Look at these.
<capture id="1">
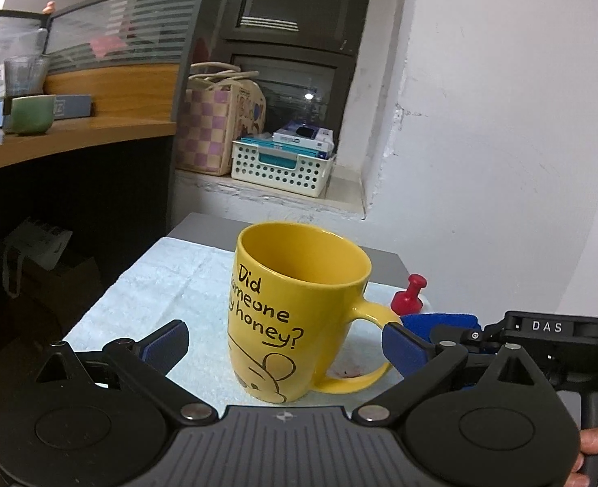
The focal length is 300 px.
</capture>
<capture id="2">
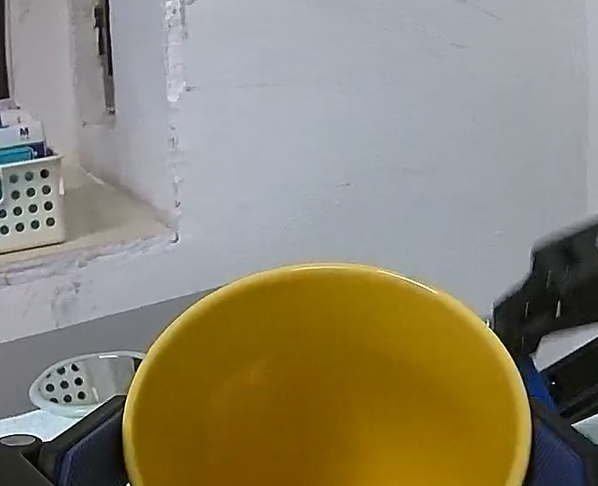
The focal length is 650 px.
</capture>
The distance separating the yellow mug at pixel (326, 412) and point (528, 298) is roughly 77 millimeters.
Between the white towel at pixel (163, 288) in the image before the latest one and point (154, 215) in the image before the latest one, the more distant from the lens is point (154, 215) in the image before the latest one.
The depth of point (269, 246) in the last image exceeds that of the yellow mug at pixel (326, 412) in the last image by 471 millimeters.
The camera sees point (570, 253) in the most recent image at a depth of 187 millimeters.
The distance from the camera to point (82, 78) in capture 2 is 1204 millimeters.
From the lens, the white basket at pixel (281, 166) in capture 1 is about 593 millimeters away.
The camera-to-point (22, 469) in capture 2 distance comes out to 84 millimeters.
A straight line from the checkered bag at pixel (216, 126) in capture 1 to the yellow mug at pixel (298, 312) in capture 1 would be 541 millimeters long.
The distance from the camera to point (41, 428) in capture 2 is 339 millimeters.
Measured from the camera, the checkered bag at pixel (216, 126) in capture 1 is 582 millimeters away.
